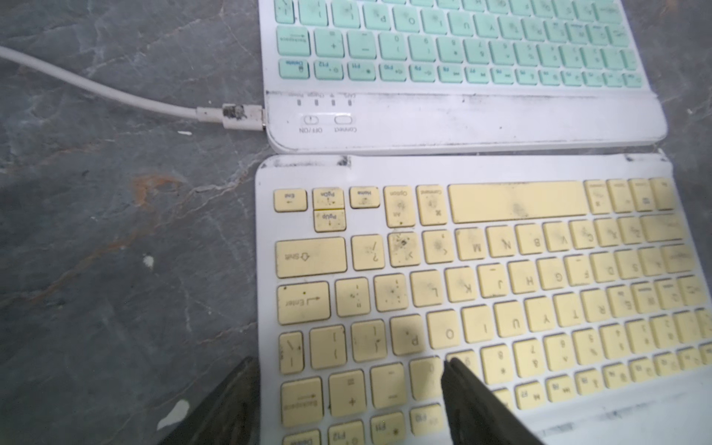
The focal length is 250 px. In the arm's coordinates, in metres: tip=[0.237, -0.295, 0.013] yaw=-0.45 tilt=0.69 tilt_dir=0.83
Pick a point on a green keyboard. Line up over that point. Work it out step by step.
Green keyboard: pixel (562, 43)
Where the gripper would land: (350, 360)
Offset right in the picture ~ 0.137 m
Offset up in the picture ~ 0.169 m
Picture right, in the arm's axes = (cos(yaw), sin(yaw)) = (cos(-0.45), sin(-0.45)) = (0.900, -0.435)
Picture up, in the arm's axes = (-sin(yaw), cos(yaw)) = (0.435, 0.900)
Move = offset right * picture right + offset up * picture up = 0.137 * (0.900, -0.435) + 0.169 * (0.435, 0.900) = (0.197, 0.093) m
Goal = tip + move = (0.237, -0.295) + (0.197, 0.093) = (0.434, -0.202) m
Distance to move = sqrt(0.197**2 + 0.093**2) = 0.218 m
Lined up before moving (within 0.02 m)? 0.218 >= 0.02, so no
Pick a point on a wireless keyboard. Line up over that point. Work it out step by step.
Wireless keyboard: pixel (520, 264)
Where the gripper would land: (350, 360)
Offset right in the picture ~ 0.085 m
Offset up in the picture ~ 0.037 m
Picture right, in the arm's axes = (cos(yaw), sin(yaw)) = (cos(-0.45), sin(-0.45)) = (0.900, -0.435)
Picture up, in the arm's axes = (-sin(yaw), cos(yaw)) = (0.435, 0.900)
Move = offset right * picture right + offset up * picture up = 0.085 * (0.900, -0.435) + 0.037 * (0.435, 0.900) = (0.093, -0.004) m
Goal = tip + move = (0.237, -0.295) + (0.093, -0.004) = (0.330, -0.299) m
Distance to move = sqrt(0.093**2 + (-0.004)**2) = 0.093 m
Lined up before moving (within 0.02 m)? 0.093 >= 0.02, so no
